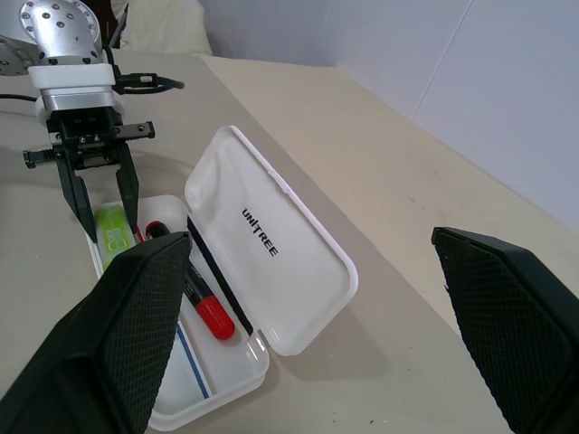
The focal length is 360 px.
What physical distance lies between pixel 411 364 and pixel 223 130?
0.854 ft

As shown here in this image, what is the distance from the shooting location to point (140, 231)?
326 mm

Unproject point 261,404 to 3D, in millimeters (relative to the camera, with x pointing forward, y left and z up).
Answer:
(249, 17, -133)

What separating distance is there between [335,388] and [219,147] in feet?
0.73

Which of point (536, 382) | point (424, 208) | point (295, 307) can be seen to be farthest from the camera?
point (424, 208)

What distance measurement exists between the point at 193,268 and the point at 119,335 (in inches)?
9.82

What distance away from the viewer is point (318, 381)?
0.900 ft

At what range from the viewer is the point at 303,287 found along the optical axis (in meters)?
0.24

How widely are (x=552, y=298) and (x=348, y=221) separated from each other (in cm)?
38.8

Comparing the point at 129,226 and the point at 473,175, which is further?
the point at 473,175

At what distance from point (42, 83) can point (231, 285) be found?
0.660 feet

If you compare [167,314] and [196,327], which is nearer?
[167,314]

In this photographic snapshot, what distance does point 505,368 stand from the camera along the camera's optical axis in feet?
0.23

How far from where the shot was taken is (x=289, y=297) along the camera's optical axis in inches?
9.86

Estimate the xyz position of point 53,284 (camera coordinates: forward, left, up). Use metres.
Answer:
(0.272, 0.178, -0.053)

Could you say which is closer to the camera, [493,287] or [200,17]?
[493,287]

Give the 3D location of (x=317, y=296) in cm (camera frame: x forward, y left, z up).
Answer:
(23.4, -2.1, -5.2)

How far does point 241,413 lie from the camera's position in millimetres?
240

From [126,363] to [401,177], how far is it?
571mm

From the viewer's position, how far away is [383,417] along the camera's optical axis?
0.26 metres

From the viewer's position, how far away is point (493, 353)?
0.07 m

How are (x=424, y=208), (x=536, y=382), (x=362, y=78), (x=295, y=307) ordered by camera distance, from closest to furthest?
(x=536, y=382) → (x=295, y=307) → (x=424, y=208) → (x=362, y=78)

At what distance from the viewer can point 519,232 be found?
1.792 feet
